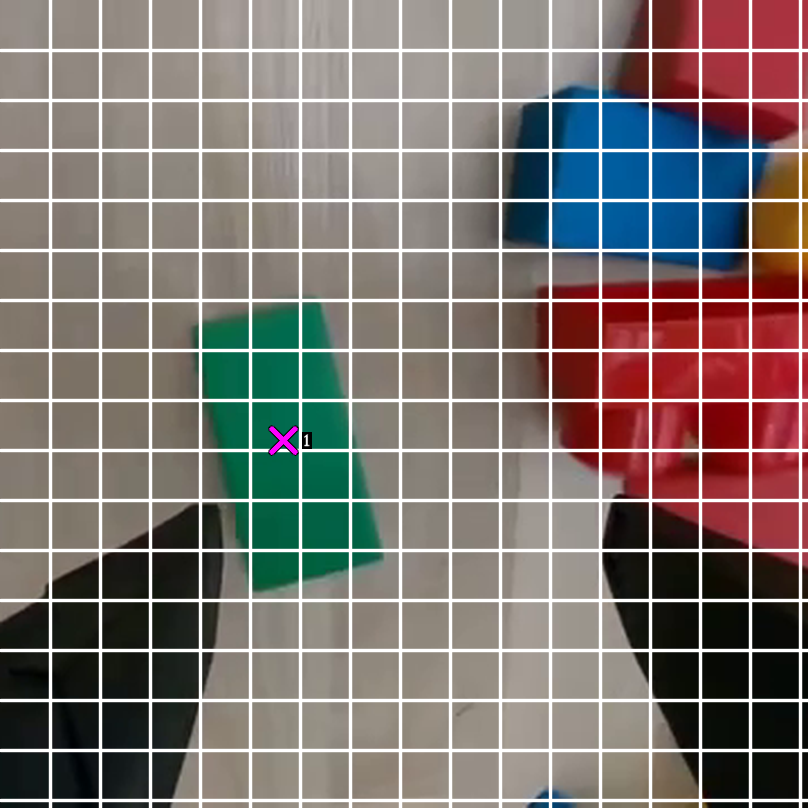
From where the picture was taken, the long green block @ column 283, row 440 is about 15 centimeters away.
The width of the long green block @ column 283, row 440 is 3 centimeters.
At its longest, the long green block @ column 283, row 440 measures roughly 6 centimeters.
